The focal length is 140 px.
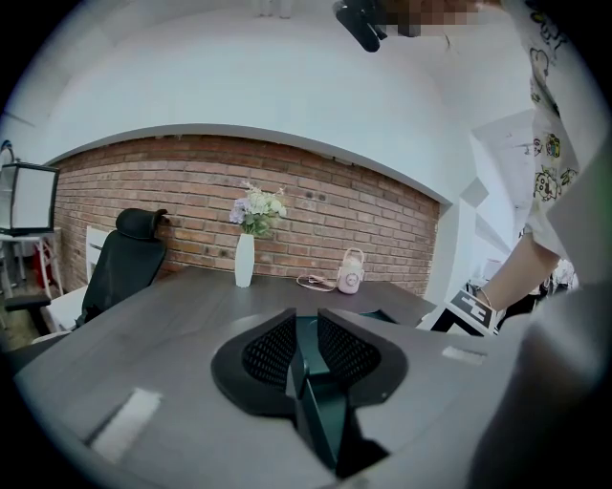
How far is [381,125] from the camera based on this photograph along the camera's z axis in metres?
0.621

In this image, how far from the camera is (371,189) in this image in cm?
79.4

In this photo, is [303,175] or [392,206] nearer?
[303,175]

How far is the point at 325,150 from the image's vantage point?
0.636m

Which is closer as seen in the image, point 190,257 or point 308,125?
point 308,125

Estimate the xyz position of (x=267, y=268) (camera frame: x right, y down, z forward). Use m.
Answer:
(-0.201, 0.142, 0.701)

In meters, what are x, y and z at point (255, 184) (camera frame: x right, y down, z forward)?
(-0.250, -0.271, 0.653)

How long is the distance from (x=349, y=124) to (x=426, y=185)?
60.5 cm

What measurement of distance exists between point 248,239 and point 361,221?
61.2 centimetres

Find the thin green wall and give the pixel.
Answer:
[316, 406]

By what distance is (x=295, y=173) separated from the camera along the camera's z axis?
2.259 ft

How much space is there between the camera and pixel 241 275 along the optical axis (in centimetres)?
52.1

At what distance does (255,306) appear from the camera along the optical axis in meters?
0.416

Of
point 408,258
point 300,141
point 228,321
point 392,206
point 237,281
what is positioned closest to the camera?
point 228,321

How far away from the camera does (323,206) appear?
73.8cm

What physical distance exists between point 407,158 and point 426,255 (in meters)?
0.758

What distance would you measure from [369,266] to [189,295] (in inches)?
34.96

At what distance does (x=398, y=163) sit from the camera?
26.24 inches
